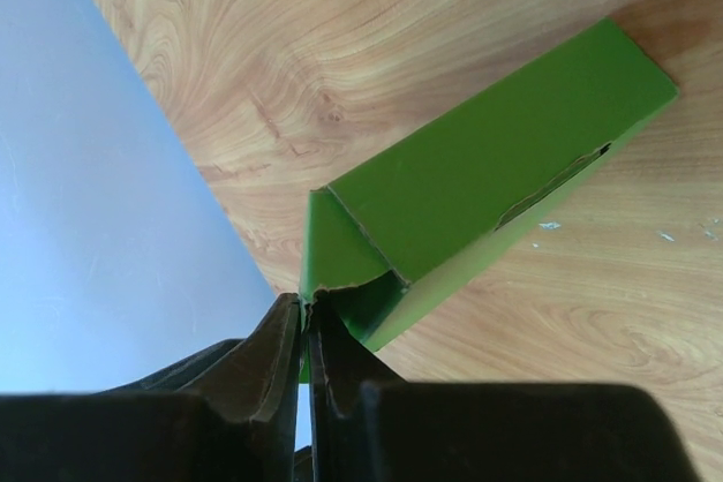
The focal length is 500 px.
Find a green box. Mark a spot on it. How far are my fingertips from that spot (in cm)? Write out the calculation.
Where the fingertips would meet: at (287, 305), depth ≈ 14.9 cm
Green box: at (415, 219), depth ≈ 9.5 cm
Forward = object depth − fingertip depth = 9.5 − 14.9 = -5.4 cm
Right of the fingertips ≈ 2.7 cm
Down from the fingertips ≈ -2.3 cm
Total distance = √(forward² + right² + down²) = √((-5.4)² + 2.7² + (-2.3)²) = 6.5 cm
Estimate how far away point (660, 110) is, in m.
0.11
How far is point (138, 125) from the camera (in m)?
0.64
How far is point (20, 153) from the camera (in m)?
0.60
